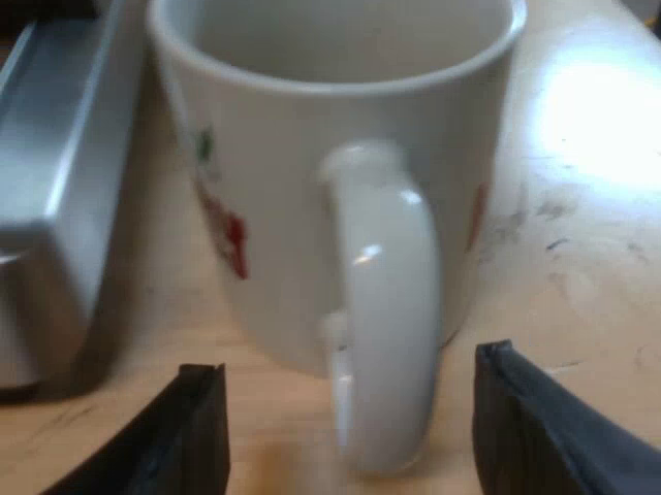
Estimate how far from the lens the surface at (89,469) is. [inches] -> 3.2 in.
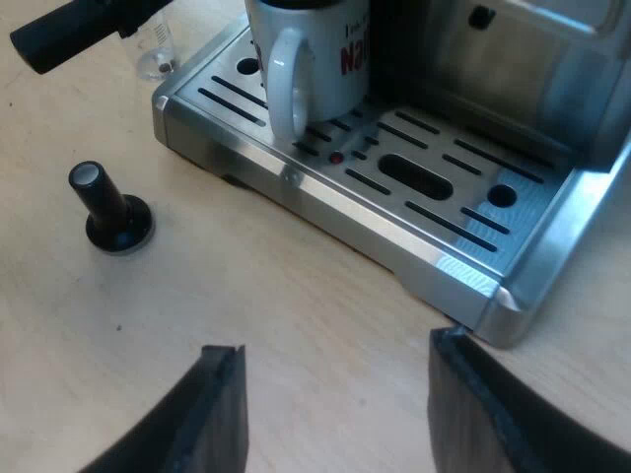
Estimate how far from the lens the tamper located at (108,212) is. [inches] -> 17.1 in.
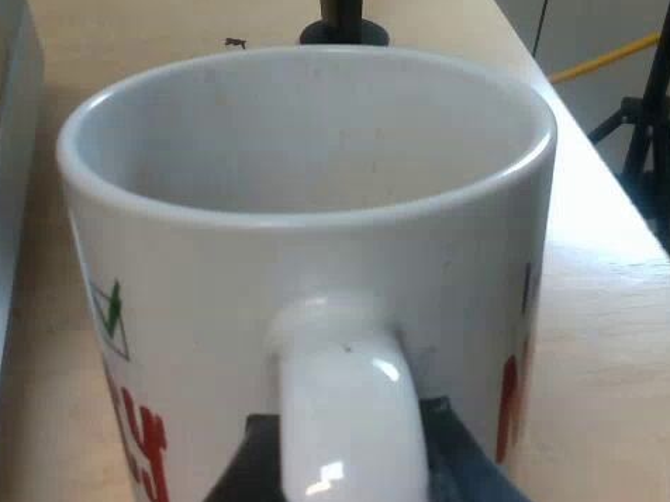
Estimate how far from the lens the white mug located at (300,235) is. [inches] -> 4.5 in.
